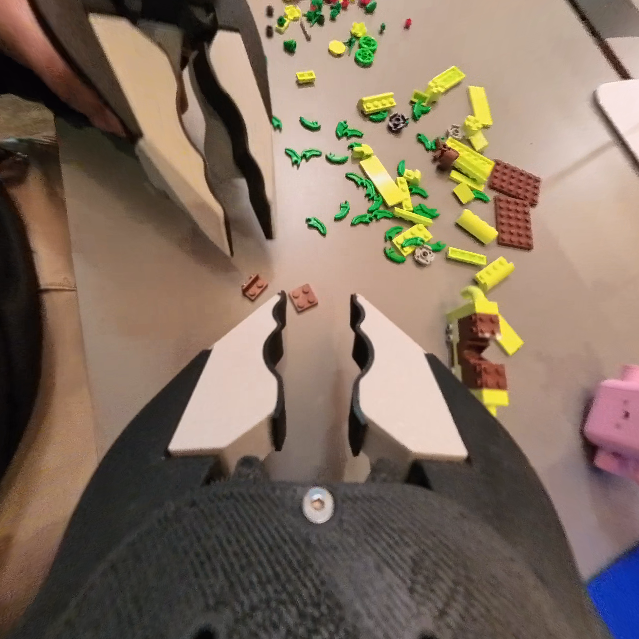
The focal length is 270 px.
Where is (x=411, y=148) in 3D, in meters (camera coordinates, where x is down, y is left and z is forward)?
(-0.155, -0.084, 0.243)

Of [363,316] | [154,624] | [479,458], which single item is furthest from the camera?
[363,316]

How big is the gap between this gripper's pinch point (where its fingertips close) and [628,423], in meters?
0.21

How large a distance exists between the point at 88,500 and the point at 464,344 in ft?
0.64

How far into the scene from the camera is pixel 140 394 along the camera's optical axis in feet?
0.53

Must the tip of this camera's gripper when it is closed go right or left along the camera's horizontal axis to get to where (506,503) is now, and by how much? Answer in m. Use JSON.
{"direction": "right", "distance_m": 0.037}

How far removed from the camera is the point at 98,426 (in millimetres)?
155

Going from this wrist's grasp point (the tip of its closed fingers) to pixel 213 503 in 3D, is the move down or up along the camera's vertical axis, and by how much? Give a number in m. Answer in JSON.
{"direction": "down", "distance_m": 0.049}

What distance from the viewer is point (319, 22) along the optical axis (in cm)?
26.5

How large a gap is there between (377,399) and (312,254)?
0.486 feet

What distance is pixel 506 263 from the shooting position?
21.8 cm

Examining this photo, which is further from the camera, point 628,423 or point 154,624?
point 628,423

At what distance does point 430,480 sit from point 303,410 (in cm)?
12.3

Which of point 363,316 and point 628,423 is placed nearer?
point 363,316

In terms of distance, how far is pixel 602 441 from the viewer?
180mm

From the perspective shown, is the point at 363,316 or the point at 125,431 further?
the point at 363,316

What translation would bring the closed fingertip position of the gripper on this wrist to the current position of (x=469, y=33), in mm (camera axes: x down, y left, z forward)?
(-303, -166, 145)

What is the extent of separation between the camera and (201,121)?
21.8 centimetres

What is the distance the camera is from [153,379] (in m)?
0.17

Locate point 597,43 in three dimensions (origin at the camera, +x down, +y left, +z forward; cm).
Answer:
(-34.6, -34.9, 33.6)

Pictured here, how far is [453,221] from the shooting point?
22.9 centimetres

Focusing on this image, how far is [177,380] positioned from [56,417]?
163 mm

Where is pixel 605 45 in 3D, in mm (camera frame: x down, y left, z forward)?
(-340, -355, 332)

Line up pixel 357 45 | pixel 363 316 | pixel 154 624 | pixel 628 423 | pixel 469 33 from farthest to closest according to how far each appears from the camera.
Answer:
pixel 469 33, pixel 357 45, pixel 628 423, pixel 363 316, pixel 154 624

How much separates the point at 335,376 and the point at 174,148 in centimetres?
15.3

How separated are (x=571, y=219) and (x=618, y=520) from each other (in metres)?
0.24

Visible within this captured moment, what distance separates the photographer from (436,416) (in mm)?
71
